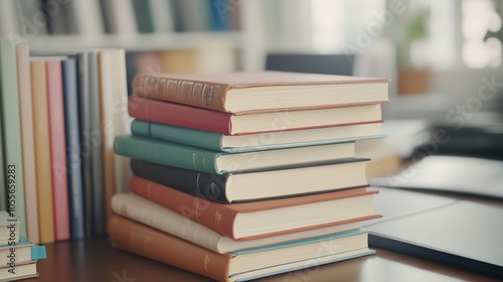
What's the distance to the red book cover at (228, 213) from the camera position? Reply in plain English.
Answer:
Depth: 97.4 cm.
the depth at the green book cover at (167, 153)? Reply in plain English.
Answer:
106.2 cm, roughly.
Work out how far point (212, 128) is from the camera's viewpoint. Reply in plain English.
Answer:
Depth: 99.1 cm.
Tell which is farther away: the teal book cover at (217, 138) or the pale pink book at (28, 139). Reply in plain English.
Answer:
The pale pink book is further.
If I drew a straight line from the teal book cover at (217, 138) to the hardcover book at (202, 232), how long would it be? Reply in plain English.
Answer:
Straight line: 9.6 cm.
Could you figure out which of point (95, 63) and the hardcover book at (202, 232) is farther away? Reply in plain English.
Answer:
Point (95, 63) is further away.
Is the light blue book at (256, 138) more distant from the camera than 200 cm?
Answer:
no
